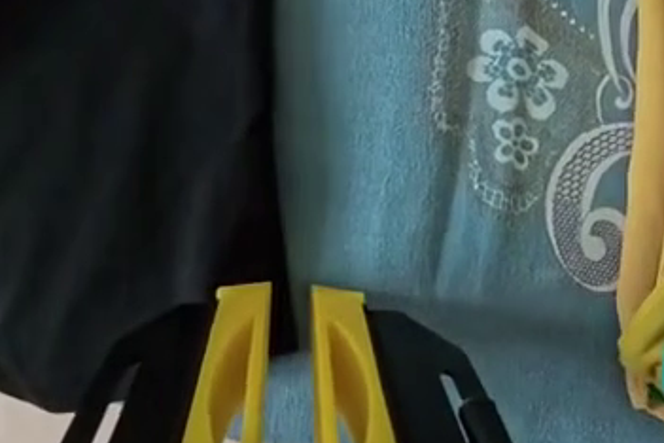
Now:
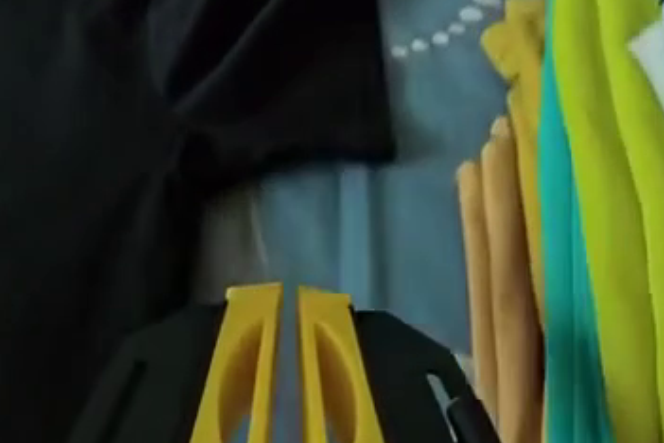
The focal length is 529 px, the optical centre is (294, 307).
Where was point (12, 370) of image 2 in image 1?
out of view
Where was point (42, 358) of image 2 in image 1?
out of view
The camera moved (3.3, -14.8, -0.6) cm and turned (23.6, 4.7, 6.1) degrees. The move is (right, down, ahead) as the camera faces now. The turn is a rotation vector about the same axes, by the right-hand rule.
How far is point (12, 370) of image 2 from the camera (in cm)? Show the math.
In image 1: out of view, so can't triangulate
Depth ≈ 29.8 cm
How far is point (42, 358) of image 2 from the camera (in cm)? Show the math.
In image 1: out of view, so can't triangulate
Depth ≈ 29.8 cm
